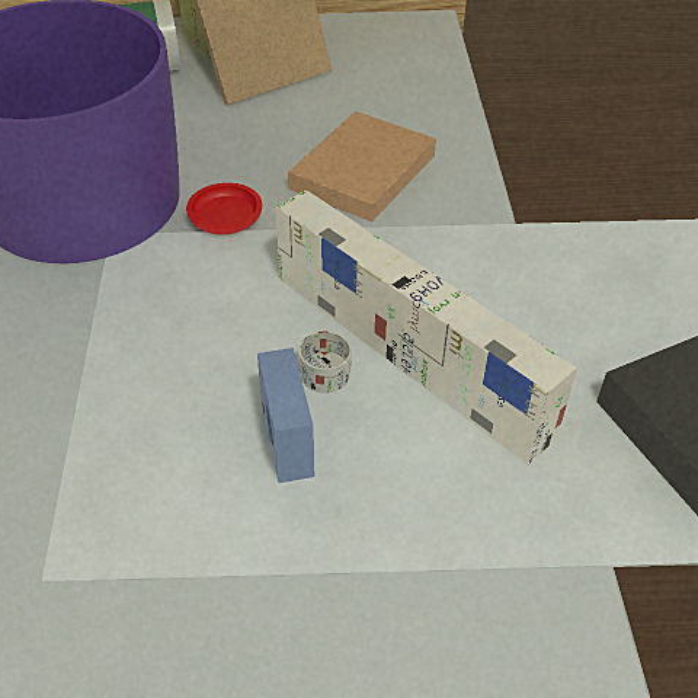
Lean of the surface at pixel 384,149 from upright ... 90 degrees
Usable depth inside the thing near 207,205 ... 0.3 inches
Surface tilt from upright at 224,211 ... 90 degrees
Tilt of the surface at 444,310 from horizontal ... 1 degree
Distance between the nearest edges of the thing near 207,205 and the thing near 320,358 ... 5.5 inches
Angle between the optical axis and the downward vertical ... 43 degrees
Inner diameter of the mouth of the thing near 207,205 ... 2.0 inches
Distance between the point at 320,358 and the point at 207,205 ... 7.6 inches
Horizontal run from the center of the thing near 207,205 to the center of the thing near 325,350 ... 7.4 inches
